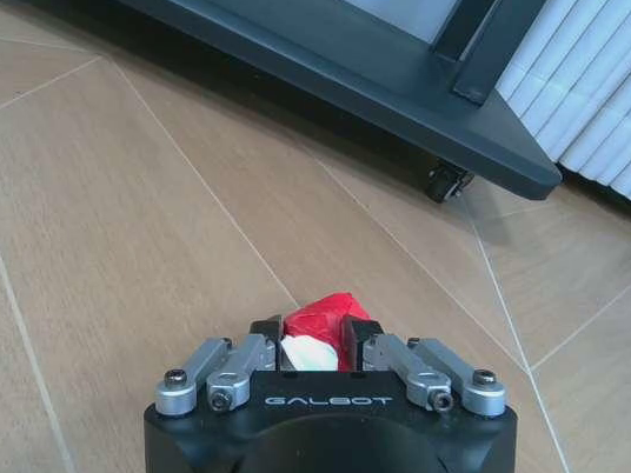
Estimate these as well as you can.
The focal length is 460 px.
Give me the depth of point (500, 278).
42.4 cm
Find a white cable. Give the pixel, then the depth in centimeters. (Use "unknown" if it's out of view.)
unknown
